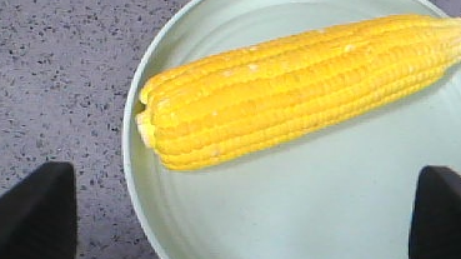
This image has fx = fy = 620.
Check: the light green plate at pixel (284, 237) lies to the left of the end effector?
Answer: No.
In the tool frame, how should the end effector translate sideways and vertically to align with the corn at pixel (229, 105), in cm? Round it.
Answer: Left by 1 centimetre, then down by 5 centimetres.
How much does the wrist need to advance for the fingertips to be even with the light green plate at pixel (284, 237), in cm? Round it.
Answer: Approximately 14 centimetres.
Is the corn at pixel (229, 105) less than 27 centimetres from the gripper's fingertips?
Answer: Yes.
